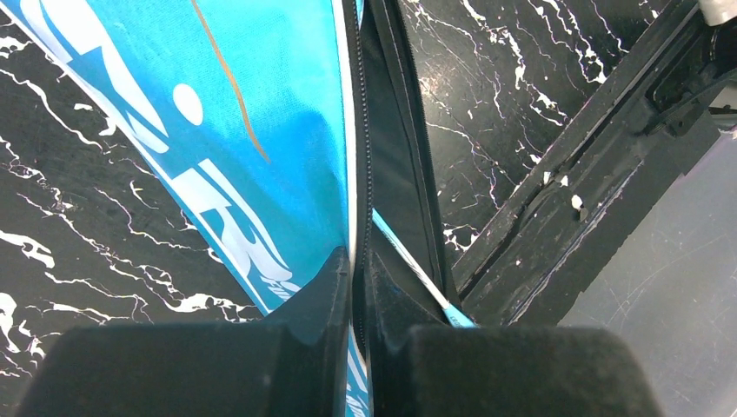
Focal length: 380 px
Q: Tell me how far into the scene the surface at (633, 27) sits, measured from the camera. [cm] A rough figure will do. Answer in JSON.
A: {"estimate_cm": 37}
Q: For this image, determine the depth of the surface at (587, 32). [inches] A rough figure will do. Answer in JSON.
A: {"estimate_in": 14}
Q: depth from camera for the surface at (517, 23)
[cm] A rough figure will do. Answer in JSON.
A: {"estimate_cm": 34}
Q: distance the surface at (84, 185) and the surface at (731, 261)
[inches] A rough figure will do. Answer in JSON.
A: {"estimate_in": 28}
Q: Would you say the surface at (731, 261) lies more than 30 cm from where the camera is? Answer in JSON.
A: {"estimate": true}
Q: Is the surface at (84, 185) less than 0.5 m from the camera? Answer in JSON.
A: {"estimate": true}
